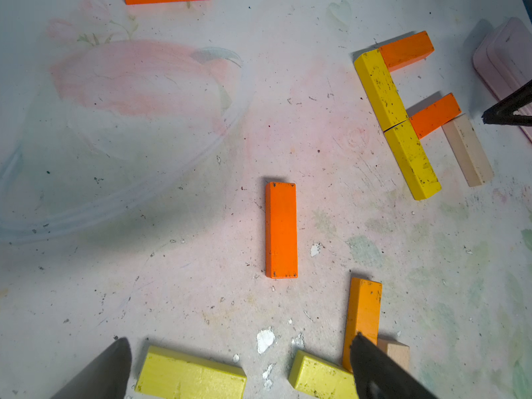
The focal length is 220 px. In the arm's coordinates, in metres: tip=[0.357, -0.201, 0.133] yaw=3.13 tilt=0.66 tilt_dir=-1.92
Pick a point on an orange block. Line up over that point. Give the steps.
Orange block: pixel (281, 248)
Where the gripper would land: (209, 288)
Offset right in the image ~ 0.068 m
Offset up in the image ~ 0.034 m
Image right, in the arm's axes = (cos(yaw), sin(yaw)) = (cos(3.13), sin(3.13)) = (-1.000, 0.012)
Image up, in the arm's axes = (-sin(yaw), cos(yaw)) = (-0.012, -1.000)
Move = offset right * image right + offset up * image up = 0.068 * (-1.000, 0.012) + 0.034 * (-0.012, -1.000) = (-0.068, -0.033) m
Goal = tip + move = (0.357, -0.201) + (-0.068, -0.033) = (0.289, -0.234) m
Length of the move = sqrt((-0.068)**2 + (-0.033)**2) = 0.076 m
Lined up already (within 0.02 m)? 0.076 >= 0.02, so no
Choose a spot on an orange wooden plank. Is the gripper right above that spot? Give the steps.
Orange wooden plank: pixel (365, 291)
Where the gripper would land: (209, 288)
Offset right in the image ~ 0.160 m
Offset up in the image ~ -0.007 m
Image right, in the arm's axes = (cos(yaw), sin(yaw)) = (cos(3.13), sin(3.13)) = (-1.000, 0.012)
Image up, in the arm's axes = (-sin(yaw), cos(yaw)) = (-0.012, -1.000)
Move = offset right * image right + offset up * image up = 0.160 * (-1.000, 0.012) + (-0.007) * (-0.012, -1.000) = (-0.160, 0.009) m
Goal = tip + move = (0.357, -0.201) + (-0.160, 0.009) = (0.197, -0.192) m
Length of the move = sqrt((-0.160)**2 + 0.009**2) = 0.160 m
Lined up (within 0.02 m)? 0.160 >= 0.02, so no
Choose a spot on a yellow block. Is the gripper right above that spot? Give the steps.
Yellow block: pixel (370, 65)
Where the gripper would land: (209, 288)
Offset right in the image ~ 0.182 m
Offset up in the image ~ 0.233 m
Image right, in the arm's axes = (cos(yaw), sin(yaw)) = (cos(3.13), sin(3.13)) = (-1.000, 0.012)
Image up, in the arm's axes = (-sin(yaw), cos(yaw)) = (-0.012, -1.000)
Move = offset right * image right + offset up * image up = 0.182 * (-1.000, 0.012) + 0.233 * (-0.012, -1.000) = (-0.185, -0.231) m
Goal = tip + move = (0.357, -0.201) + (-0.185, -0.231) = (0.172, -0.432) m
Length of the move = sqrt((-0.185)**2 + (-0.231)**2) = 0.296 m
Lined up (within 0.02 m)? 0.296 >= 0.02, so no
